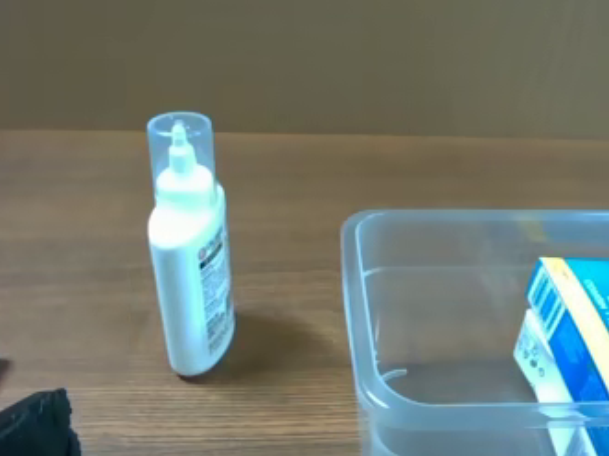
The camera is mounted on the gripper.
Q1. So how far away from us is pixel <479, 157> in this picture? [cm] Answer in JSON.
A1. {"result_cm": 58.6}

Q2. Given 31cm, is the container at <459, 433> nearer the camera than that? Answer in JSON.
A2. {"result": true}

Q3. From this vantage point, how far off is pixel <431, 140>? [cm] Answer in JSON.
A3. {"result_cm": 61.6}

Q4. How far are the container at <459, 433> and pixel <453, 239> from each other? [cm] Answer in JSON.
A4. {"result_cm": 12.0}

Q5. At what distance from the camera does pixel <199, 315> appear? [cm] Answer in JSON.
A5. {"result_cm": 31.4}

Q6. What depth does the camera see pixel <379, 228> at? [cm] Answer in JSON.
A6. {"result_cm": 28.8}

